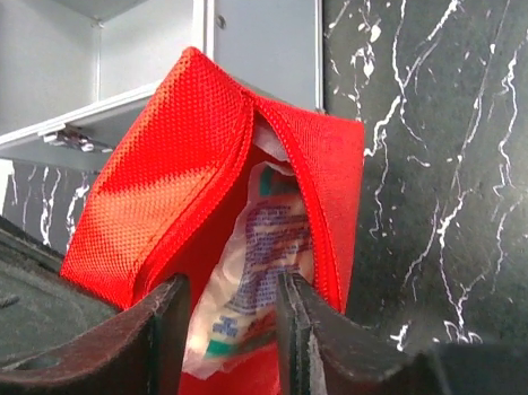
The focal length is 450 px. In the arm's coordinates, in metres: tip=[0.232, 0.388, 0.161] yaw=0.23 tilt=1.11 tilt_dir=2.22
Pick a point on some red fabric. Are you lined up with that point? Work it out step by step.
Red fabric: at (166, 201)
Where the gripper would land if it went straight down: (232, 281)
Offset right in the picture ≈ 0.006 m (measured in the arm's xy plane; from this camera angle, the point appears left of the landing spot)
Offset up in the picture ≈ 0.022 m
Picture right, in the arm's axes = (cos(yaw), sin(yaw)) = (cos(0.23), sin(0.23)) = (0.974, 0.228)
Picture up, in the arm's axes = (-sin(yaw), cos(yaw)) = (-0.228, 0.974)
Move = offset right · picture right + offset up · picture up = 0.006 · (0.974, 0.228) + 0.022 · (-0.228, 0.974) = (0.001, 0.023) m
New position = tip + move = (0.232, 0.388) + (0.001, 0.023) = (0.233, 0.411) m
Distance to move = √(0.001² + 0.023²) = 0.023 m
Lined up (within 0.02 m)? 0.023 ≥ 0.02, so no
